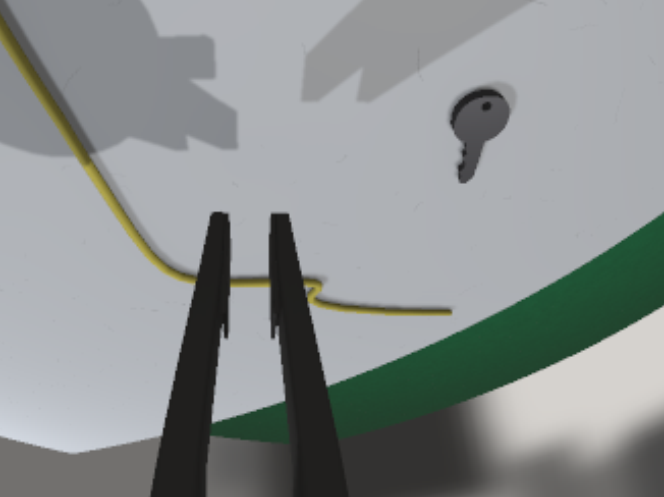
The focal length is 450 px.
Operator: Quick one: depth of the key located at (477, 125)?
Robot: ~14.7 cm
Operator: Which is nearer to the camera, would you say: the spot at pixel (170, 290) or the spot at pixel (322, 196)?
Robot: the spot at pixel (322, 196)
Operator: Can you tell how far the spot at pixel (532, 96) is from the camera?
Robot: ~14.4 cm
Operator: Is the spot at pixel (443, 62) further back in the scene than the spot at pixel (392, 259)? Return a boolean.
Robot: false
Operator: How far away from the viewer does the spot at pixel (426, 104) sit?
Robot: ~14.2 cm
Operator: Depth of the spot at pixel (646, 86) from the viewer?
Robot: ~14.6 cm
